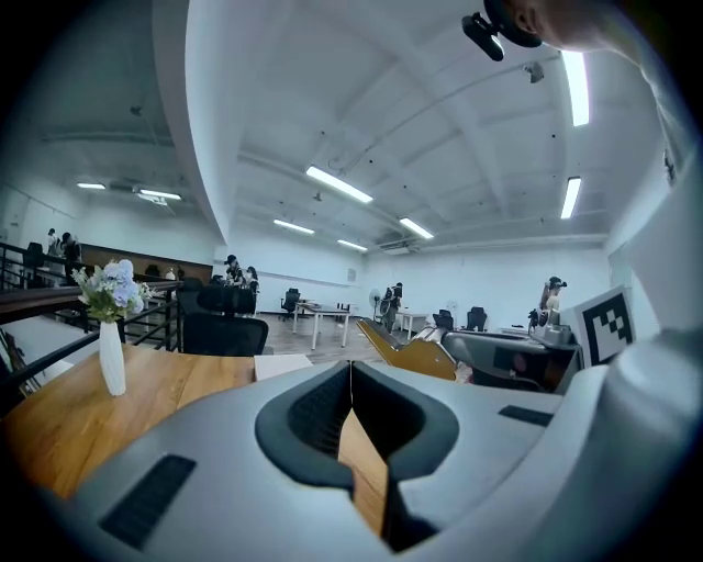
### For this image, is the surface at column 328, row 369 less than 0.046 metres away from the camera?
no

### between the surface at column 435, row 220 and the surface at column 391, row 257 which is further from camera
the surface at column 391, row 257

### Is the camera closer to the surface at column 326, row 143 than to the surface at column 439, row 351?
no

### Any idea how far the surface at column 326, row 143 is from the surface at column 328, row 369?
3.248 metres

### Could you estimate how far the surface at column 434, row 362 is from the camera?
0.145 metres

